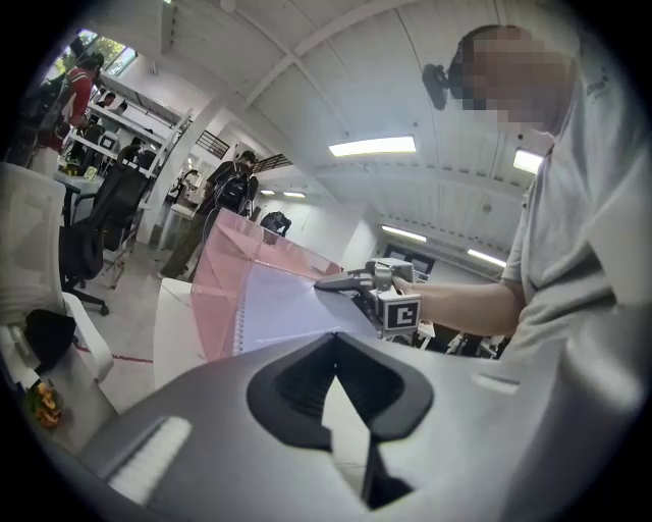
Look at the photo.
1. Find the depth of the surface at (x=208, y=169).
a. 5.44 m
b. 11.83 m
a.
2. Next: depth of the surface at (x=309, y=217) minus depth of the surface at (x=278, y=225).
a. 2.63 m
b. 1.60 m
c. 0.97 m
c.
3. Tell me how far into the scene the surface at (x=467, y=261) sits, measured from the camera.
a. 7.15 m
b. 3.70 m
b.
